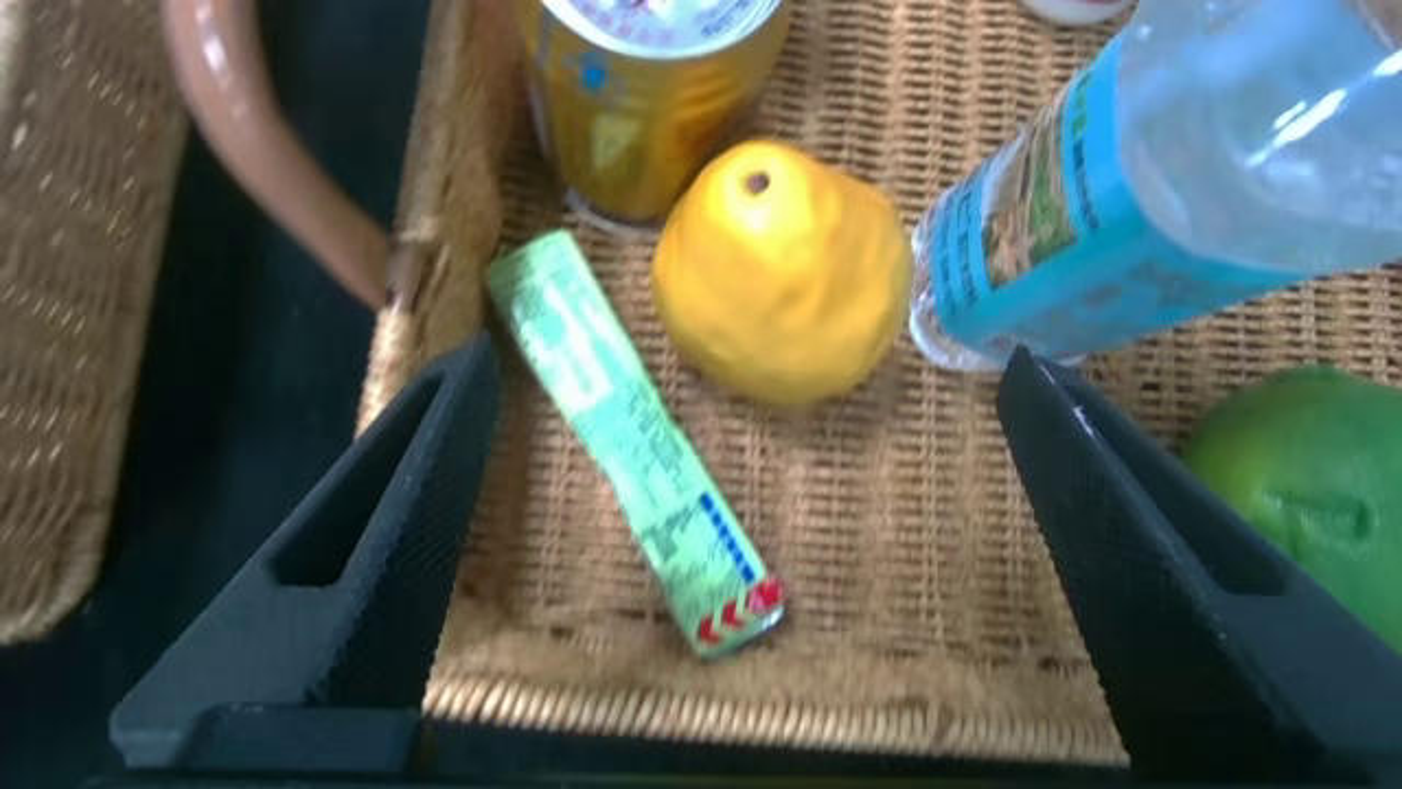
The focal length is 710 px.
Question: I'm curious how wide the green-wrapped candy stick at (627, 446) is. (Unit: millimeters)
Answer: 24

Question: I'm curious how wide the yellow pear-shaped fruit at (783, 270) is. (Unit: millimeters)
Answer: 65

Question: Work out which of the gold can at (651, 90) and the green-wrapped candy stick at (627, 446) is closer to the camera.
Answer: gold can

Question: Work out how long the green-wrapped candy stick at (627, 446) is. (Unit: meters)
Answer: 0.131

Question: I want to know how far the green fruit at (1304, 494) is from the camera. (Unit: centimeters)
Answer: 18.4

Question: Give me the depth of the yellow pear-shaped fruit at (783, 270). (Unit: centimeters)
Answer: 16.6

